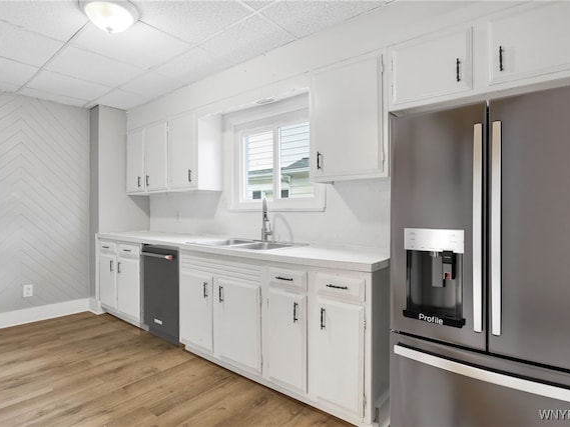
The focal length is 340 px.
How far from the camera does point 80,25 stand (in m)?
2.30

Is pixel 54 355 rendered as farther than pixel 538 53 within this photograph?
Yes

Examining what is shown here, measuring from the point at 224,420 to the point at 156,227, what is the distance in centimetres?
300

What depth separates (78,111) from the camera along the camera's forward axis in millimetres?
4107

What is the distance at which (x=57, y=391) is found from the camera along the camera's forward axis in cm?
225

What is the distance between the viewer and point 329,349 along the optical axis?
6.34 feet

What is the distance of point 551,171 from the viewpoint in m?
1.29

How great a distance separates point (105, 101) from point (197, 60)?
1694mm

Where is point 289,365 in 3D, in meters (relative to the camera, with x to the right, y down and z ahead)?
(0.02, 0.95, 2.11)

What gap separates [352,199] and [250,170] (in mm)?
1247

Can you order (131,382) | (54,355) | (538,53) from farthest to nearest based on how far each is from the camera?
(54,355) > (131,382) > (538,53)

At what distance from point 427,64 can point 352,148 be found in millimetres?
624

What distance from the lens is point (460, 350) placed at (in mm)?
1470

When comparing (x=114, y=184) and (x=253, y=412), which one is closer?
(x=253, y=412)

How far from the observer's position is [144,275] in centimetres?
328

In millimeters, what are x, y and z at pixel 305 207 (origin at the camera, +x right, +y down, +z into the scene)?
(166, -50, 2850)

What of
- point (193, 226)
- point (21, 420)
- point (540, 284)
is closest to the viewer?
point (540, 284)

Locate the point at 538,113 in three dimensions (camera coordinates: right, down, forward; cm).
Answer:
(96, -38, 131)

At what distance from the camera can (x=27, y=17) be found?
219 cm

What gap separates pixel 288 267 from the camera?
2.14 m

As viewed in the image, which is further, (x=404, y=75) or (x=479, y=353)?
(x=404, y=75)

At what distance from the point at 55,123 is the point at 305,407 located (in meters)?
4.03

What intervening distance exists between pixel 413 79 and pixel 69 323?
4.02 metres
